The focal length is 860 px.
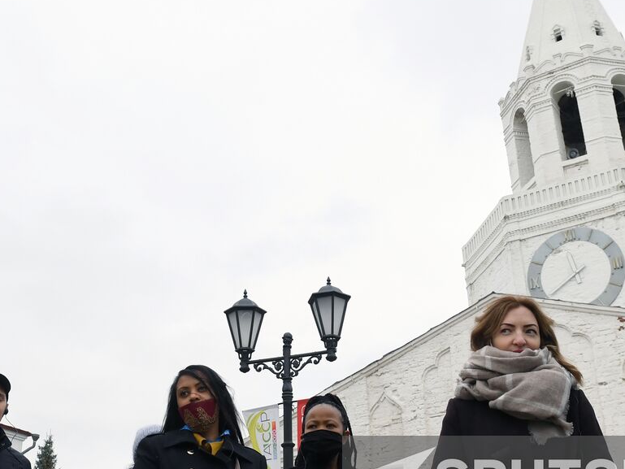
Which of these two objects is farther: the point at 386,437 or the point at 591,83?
the point at 591,83

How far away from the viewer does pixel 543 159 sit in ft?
97.2

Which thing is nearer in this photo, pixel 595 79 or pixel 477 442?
pixel 477 442

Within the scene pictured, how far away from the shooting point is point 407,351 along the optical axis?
24.2 meters

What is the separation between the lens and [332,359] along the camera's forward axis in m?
11.2

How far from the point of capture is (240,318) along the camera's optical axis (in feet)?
37.7

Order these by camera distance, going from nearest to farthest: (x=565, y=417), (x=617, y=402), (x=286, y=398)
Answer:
(x=565, y=417) < (x=286, y=398) < (x=617, y=402)

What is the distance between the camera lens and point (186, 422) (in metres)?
4.84

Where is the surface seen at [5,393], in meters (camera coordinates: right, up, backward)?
(-2.06, -1.07, -5.76)

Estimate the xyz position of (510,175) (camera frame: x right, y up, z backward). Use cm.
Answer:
(735, 220, -3199)

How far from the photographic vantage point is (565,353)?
74.6 feet

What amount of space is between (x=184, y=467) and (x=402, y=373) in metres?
19.8

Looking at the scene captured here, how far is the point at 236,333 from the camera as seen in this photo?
11.5m

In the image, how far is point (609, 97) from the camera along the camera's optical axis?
2986 centimetres

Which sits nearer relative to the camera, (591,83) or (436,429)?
(436,429)

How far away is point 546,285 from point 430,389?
5.57 metres

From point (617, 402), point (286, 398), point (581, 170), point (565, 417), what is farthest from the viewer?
point (581, 170)

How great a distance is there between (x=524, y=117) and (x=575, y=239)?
22.9 feet

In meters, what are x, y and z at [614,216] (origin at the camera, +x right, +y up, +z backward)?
(9.16, 0.54, -26.18)

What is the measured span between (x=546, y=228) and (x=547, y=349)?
76.9 feet

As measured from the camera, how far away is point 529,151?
106 feet

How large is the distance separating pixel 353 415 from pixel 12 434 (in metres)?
17.0

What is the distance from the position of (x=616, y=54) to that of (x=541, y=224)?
8.06 m
